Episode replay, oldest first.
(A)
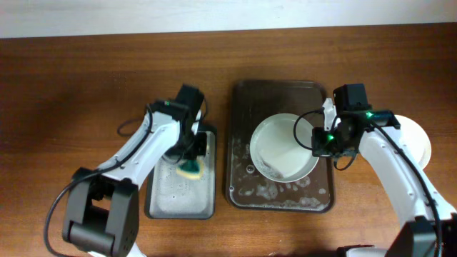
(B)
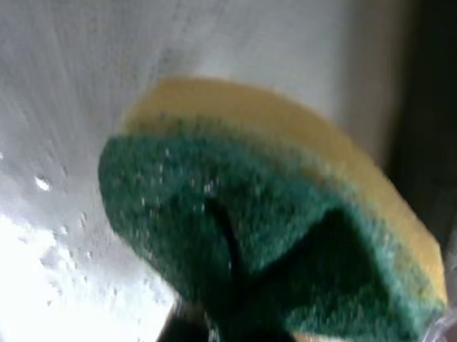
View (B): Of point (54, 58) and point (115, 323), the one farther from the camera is point (115, 323).
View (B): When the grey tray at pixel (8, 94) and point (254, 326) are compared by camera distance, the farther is the grey tray at pixel (8, 94).
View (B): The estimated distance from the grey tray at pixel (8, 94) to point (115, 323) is 0.108 metres.
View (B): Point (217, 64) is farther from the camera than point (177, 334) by 0.054 metres.
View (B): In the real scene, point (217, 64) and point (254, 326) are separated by 0.082 metres, point to point.
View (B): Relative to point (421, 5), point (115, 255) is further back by 0.037 metres.
